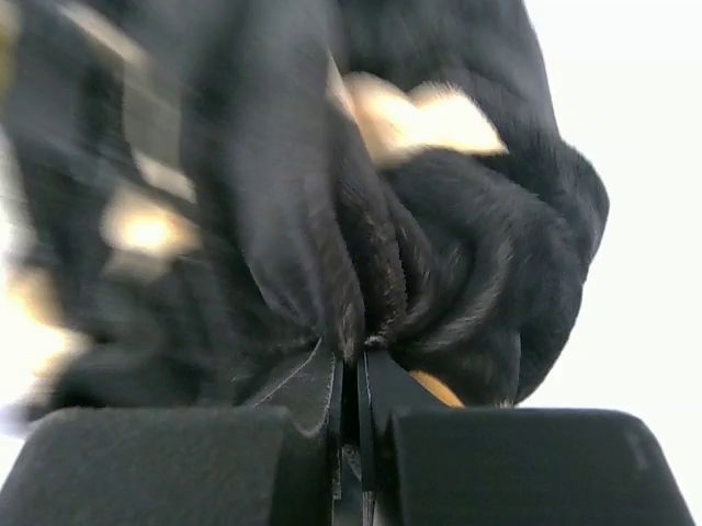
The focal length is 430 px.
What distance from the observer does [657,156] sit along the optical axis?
207 mm

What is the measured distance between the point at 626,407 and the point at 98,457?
288 mm

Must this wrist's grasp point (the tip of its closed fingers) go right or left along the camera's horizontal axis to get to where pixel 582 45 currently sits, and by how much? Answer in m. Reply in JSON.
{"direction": "right", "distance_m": 0.109}

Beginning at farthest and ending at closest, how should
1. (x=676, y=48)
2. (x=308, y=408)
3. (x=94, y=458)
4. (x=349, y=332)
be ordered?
(x=676, y=48)
(x=349, y=332)
(x=308, y=408)
(x=94, y=458)

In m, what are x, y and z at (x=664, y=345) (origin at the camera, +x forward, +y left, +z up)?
(0.233, -0.168, -0.044)

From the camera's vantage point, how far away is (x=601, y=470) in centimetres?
3.1

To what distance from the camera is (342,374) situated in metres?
0.10

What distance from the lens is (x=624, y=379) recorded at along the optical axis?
0.24 meters

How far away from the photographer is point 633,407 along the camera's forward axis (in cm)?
24.8

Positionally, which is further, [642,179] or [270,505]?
[642,179]

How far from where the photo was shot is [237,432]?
33mm

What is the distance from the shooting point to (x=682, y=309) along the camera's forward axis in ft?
0.74

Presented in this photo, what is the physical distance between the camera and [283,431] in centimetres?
3.8

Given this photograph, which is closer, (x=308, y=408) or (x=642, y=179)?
(x=308, y=408)

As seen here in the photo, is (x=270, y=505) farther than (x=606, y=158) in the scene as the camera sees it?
No

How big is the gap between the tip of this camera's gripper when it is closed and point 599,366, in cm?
17.5

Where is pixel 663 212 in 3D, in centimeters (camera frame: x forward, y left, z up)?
(21.4, -15.4, 2.7)

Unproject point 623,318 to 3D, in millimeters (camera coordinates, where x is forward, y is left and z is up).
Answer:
(234, -146, -29)

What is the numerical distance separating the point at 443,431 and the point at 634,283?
24.0cm

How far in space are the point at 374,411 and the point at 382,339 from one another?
4.5 centimetres

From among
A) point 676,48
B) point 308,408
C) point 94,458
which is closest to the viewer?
point 94,458

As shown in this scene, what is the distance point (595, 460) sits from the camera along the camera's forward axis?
0.03 m

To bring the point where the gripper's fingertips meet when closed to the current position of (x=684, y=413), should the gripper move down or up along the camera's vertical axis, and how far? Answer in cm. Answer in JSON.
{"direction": "down", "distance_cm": 6.0}

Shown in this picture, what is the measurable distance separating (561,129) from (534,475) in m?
0.22

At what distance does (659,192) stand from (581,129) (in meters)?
0.05

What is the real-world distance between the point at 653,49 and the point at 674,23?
1.2cm

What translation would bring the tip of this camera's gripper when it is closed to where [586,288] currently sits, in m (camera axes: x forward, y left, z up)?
(0.085, -0.128, 0.011)
